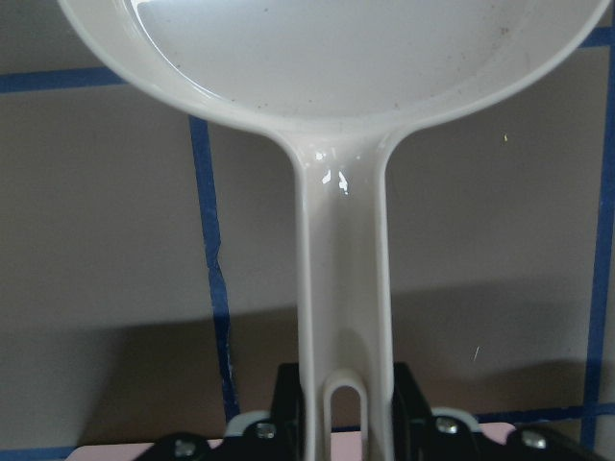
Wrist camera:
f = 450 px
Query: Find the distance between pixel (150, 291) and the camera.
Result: Roughly 27.3 cm from the viewpoint.
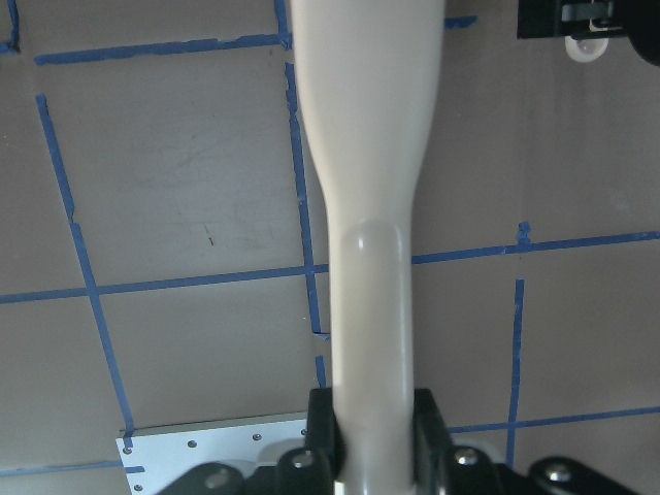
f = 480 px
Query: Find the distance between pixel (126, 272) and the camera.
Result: Roughly 52.4 cm from the viewpoint.
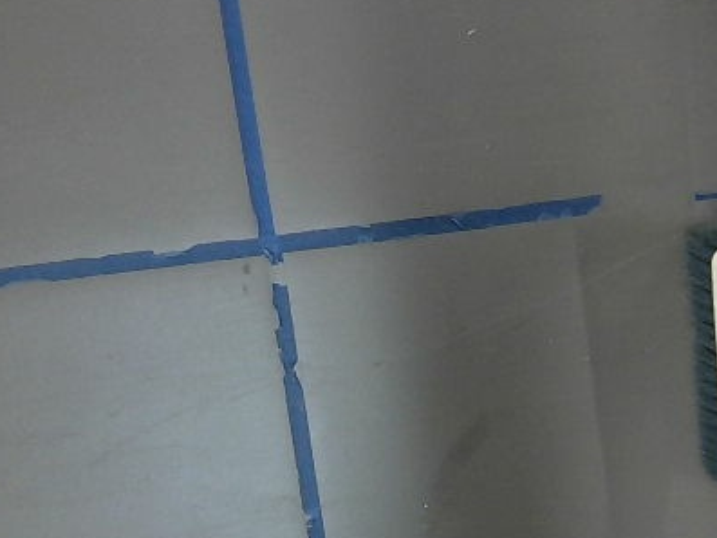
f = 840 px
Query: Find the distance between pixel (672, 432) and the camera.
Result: Roughly 44.9 cm from the viewpoint.
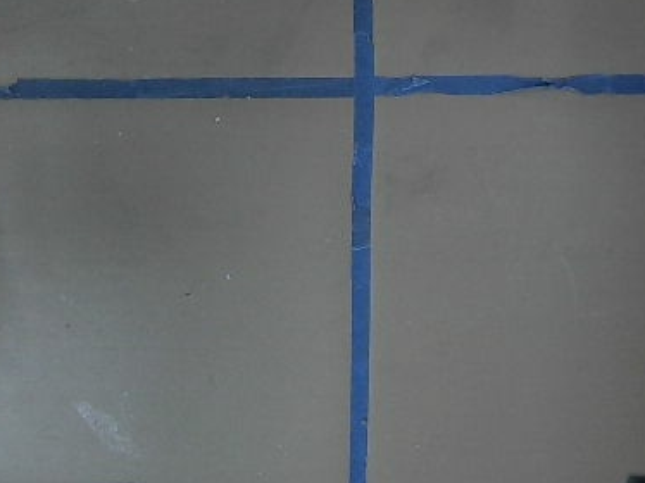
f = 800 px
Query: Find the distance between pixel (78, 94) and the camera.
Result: Roughly 36.3 cm from the viewpoint.
